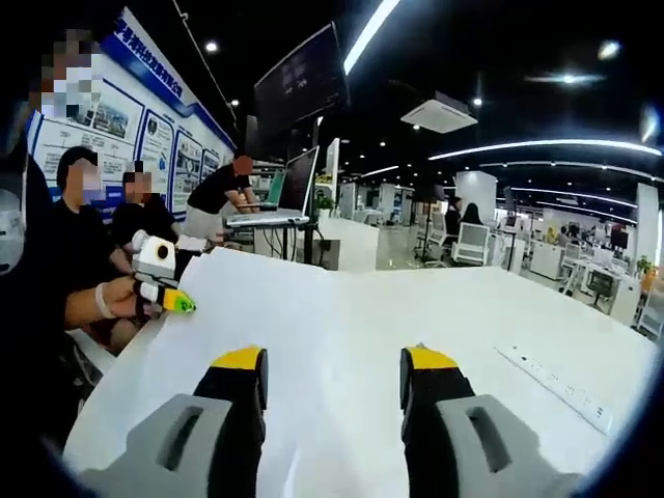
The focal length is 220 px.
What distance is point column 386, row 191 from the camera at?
It's about 4.49 m away.

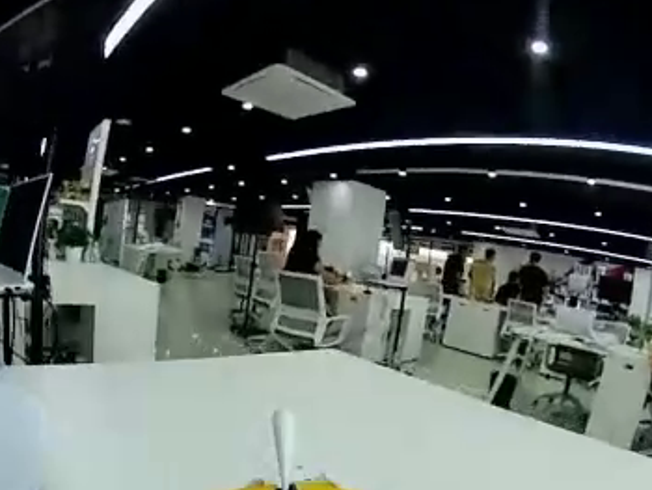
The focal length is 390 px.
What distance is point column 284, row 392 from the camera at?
It's about 0.75 m away.

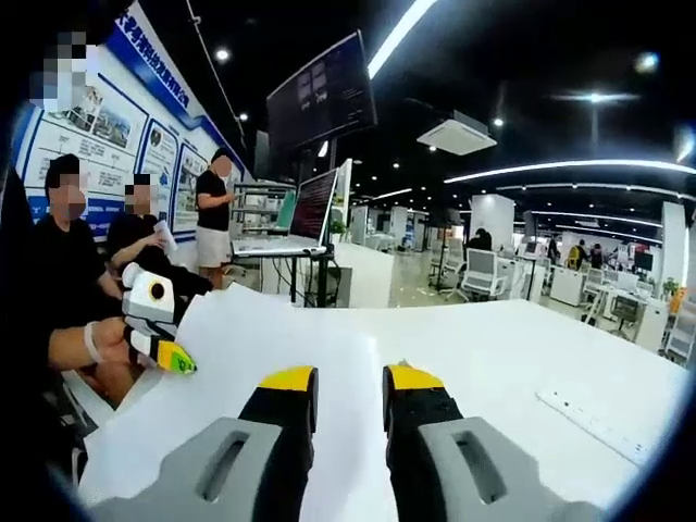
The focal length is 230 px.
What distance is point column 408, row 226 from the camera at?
It's about 4.97 m away.

